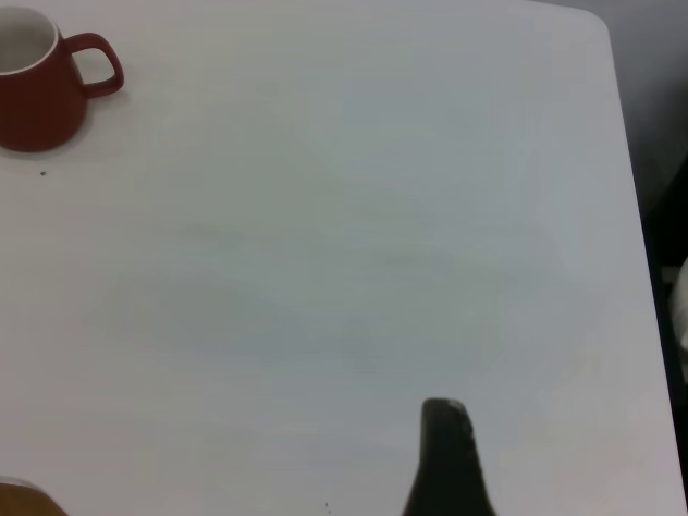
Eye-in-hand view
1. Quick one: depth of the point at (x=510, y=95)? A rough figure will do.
63 cm
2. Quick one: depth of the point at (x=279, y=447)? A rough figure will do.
45 cm
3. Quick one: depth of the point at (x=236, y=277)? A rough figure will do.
51 cm
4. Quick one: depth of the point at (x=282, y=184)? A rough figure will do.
56 cm
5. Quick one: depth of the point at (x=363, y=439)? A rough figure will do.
46 cm
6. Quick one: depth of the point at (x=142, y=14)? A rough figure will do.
64 cm
